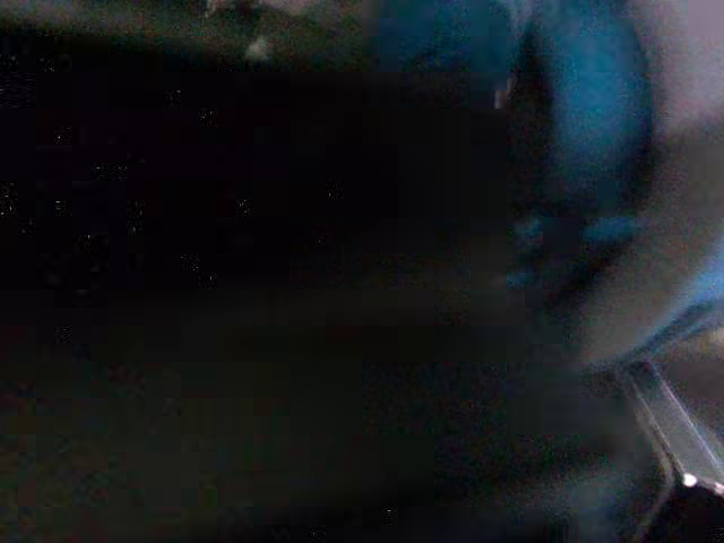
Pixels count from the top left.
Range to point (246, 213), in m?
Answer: approximately 0.086 metres
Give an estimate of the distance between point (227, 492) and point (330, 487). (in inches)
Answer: approximately 0.7 inches
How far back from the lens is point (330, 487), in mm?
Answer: approximately 77 millimetres
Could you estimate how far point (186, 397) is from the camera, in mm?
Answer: approximately 79 millimetres
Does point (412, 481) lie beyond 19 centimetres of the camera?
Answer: no
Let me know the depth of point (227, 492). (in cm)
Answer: approximately 7.4 centimetres
